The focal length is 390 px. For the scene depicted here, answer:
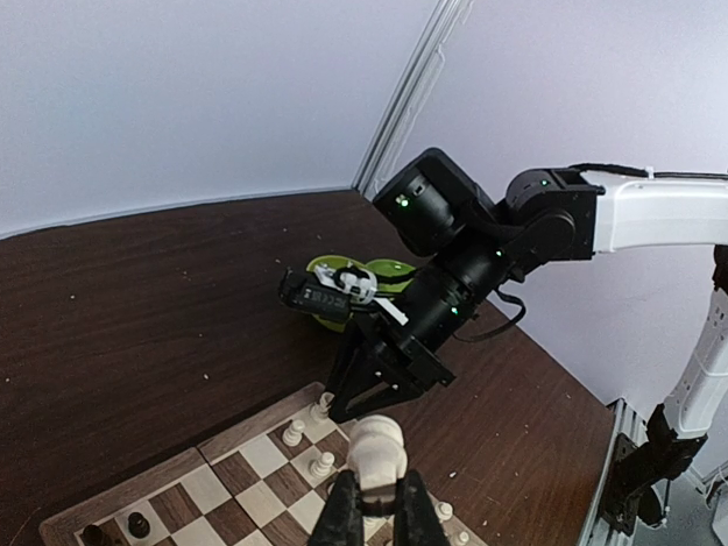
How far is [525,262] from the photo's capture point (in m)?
0.28

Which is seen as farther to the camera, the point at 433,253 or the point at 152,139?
the point at 152,139

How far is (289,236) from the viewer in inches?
23.82

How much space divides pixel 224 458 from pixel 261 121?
0.51m

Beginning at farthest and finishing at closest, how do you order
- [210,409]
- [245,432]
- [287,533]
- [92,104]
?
[92,104] > [210,409] > [245,432] > [287,533]

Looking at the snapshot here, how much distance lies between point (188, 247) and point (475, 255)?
0.37m

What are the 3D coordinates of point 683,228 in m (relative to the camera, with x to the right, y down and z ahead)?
(0.261, -0.039, 0.247)

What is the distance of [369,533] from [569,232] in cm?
27.7

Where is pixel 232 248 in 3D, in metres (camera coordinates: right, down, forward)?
(-0.183, -0.035, 0.526)

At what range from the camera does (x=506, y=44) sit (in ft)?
2.09

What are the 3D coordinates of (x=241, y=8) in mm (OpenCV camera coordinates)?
(-169, -361, 437)

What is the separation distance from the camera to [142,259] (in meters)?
0.44

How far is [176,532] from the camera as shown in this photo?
211 millimetres

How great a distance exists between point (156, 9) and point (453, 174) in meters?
0.41

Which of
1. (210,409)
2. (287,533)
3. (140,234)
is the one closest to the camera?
(287,533)

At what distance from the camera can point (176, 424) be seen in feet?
0.99

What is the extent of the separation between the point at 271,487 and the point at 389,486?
0.762 feet

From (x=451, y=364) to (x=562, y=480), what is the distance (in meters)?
0.22

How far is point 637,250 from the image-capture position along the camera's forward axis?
56.7cm

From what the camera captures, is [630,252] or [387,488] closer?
[387,488]

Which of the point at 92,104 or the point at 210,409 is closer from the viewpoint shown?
the point at 210,409

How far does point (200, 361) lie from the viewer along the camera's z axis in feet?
1.20

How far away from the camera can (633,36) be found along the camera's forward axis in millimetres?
484
